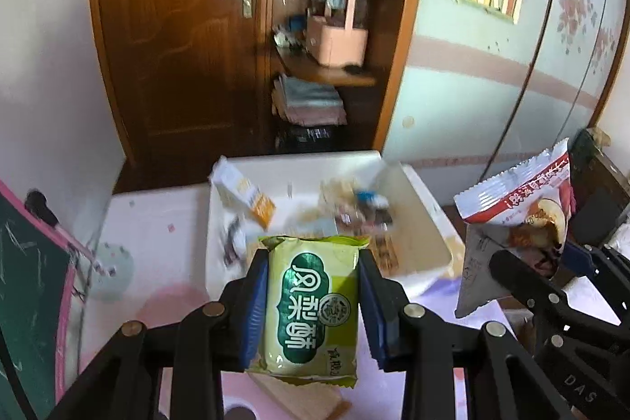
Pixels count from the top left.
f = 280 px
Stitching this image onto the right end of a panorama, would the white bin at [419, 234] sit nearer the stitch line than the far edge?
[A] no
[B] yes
[A]
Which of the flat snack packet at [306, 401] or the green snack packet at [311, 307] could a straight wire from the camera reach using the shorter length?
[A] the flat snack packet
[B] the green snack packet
[B]
